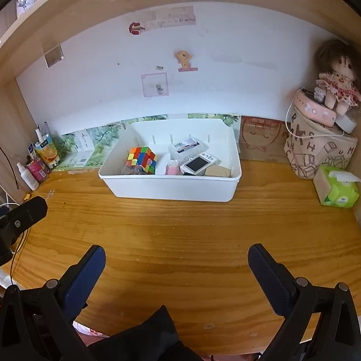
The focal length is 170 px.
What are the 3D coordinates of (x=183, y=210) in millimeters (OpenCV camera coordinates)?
(7, 66, 375)

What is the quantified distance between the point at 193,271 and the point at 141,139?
438mm

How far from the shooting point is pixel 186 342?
0.187m

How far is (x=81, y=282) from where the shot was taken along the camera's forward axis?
0.068m

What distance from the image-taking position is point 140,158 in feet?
1.349

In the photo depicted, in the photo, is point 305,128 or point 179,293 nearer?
point 179,293

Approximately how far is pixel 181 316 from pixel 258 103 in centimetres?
53.8

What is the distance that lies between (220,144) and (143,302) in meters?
0.471

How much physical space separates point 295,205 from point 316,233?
90 millimetres

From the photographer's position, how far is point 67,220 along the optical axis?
38.5 centimetres

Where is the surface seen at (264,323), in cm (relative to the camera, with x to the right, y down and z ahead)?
(14.8, 23.9, 18.9)

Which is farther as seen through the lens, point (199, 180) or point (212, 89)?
point (212, 89)

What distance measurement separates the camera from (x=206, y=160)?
1.454ft

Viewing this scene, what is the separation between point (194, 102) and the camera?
1.473 ft

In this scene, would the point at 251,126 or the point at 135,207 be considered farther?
the point at 251,126

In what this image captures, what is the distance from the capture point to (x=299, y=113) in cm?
34.7

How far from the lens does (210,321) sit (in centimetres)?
21.0
